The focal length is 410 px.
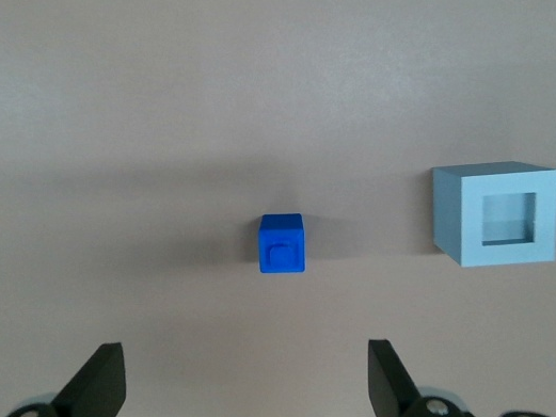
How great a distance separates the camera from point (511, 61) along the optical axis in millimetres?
436

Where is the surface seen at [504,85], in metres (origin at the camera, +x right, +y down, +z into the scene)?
(0.246, -0.134, 0.441)

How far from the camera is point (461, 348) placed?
0.505 m

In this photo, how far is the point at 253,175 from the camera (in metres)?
0.465

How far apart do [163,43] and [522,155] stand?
1.360 feet

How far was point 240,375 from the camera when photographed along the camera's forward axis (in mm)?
516

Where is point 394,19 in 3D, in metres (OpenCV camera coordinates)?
(0.123, -0.200, 0.429)

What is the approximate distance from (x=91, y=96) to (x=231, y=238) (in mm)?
222

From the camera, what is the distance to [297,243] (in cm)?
41.9

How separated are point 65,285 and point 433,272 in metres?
0.440

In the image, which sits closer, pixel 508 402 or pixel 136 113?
pixel 136 113

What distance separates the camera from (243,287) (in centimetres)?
49.2

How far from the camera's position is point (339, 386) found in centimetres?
51.8

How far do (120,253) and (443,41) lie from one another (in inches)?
17.11

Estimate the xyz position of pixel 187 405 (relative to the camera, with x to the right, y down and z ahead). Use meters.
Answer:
(-0.115, 0.251, 0.526)

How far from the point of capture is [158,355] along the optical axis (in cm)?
51.2

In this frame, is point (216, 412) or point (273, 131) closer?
point (273, 131)

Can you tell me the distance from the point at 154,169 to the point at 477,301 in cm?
41.0

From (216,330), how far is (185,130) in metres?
0.242

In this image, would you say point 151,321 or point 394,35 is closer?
point 394,35

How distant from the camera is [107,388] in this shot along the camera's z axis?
12.5 centimetres
